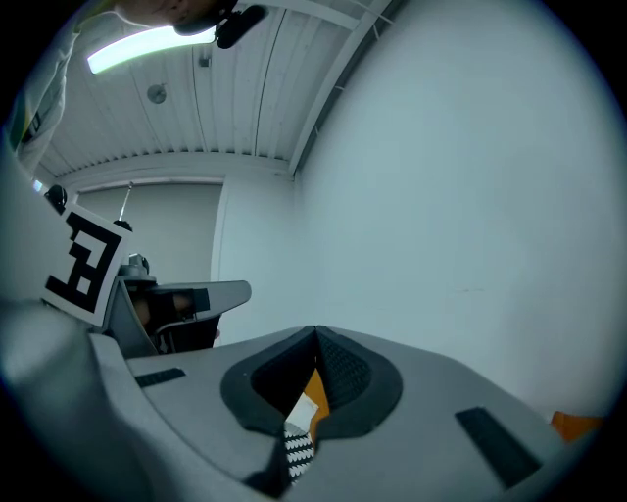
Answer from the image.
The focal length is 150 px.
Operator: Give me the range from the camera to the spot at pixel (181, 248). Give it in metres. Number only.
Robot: 1.625
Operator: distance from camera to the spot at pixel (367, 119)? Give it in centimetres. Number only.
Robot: 73.0
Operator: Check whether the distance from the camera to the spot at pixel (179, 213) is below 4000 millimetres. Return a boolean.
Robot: true
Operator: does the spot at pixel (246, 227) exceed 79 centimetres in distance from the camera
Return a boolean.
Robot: true
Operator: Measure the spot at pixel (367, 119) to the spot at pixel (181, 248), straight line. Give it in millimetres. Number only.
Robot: 2448
